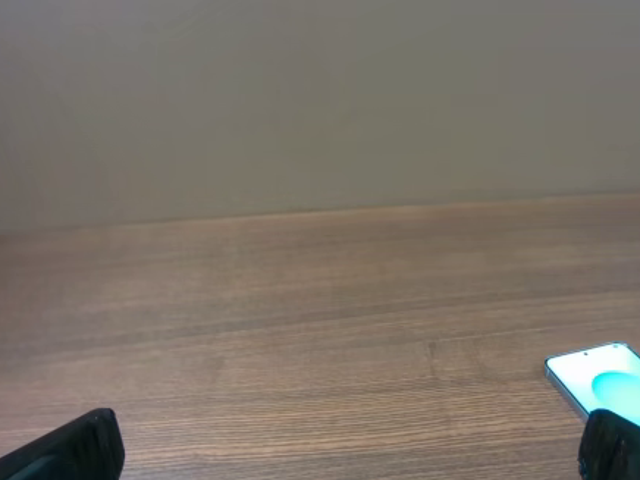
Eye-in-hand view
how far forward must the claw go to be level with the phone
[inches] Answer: 7.6in
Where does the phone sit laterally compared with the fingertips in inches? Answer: right 6.8in
